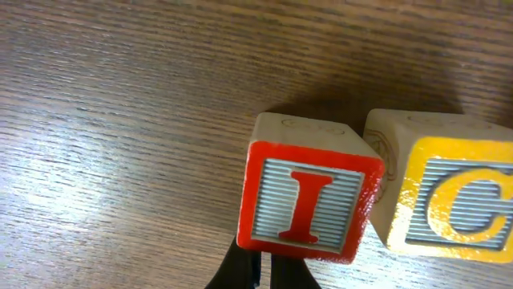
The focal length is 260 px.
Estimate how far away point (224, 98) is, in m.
0.085
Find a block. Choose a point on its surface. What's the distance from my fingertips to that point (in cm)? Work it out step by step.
Where the fingertips would meet: at (254, 237), depth ~ 9.5 cm
Block: at (442, 212), depth ~ 5.9 cm
Forward = object depth - fingertip depth = 5.9 - 9.5 = -3.6 cm
Right of the fingertips ~ 4.4 cm
Down from the fingertips ~ -1.8 cm
Distance = sqrt(forward**2 + right**2 + down**2) = sqrt((-3.6)**2 + 4.4**2 + (-1.8)**2) = 6.0 cm
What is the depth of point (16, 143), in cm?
9.7
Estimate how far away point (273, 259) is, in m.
0.069
